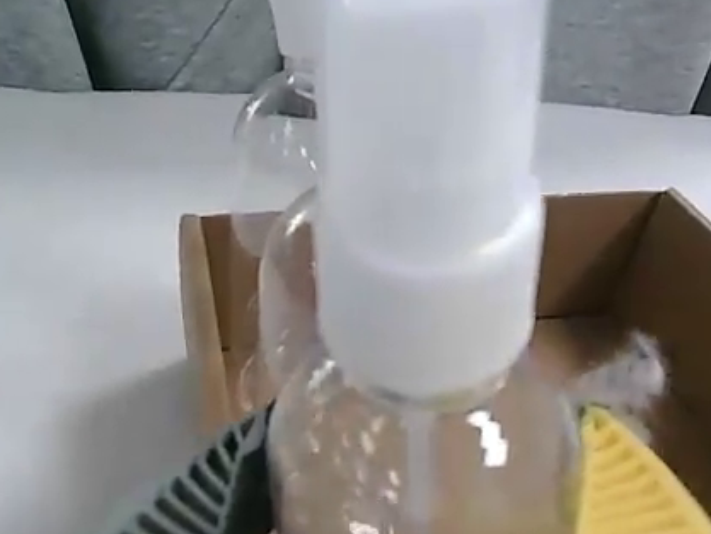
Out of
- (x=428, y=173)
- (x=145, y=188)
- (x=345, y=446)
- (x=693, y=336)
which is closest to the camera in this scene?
(x=428, y=173)

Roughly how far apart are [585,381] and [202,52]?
266mm

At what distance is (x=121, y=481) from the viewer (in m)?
0.224

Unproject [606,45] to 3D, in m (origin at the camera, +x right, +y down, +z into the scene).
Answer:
(0.134, -0.119, 0.418)

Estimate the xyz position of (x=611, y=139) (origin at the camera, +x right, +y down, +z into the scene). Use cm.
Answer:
(14.7, -7.3, 44.6)

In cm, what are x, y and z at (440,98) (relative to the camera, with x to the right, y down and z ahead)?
(0.7, -1.4, 6.5)

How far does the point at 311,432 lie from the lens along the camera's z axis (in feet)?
0.307

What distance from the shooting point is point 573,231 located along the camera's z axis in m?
0.261

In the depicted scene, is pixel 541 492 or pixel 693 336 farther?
pixel 693 336

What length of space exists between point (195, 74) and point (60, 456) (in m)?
0.252

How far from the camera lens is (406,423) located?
8.6 centimetres

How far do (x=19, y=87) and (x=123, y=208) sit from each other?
121 millimetres

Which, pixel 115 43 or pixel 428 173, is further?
pixel 115 43

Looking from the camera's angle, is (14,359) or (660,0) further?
(660,0)

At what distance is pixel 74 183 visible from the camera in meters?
0.355

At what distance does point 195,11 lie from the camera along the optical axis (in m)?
0.397

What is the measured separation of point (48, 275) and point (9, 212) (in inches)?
1.98

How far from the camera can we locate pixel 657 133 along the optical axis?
0.451 meters

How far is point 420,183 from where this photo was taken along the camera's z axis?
0.070 m

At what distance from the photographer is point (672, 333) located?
0.848ft

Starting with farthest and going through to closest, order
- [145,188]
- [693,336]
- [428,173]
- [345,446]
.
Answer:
[145,188]
[693,336]
[345,446]
[428,173]
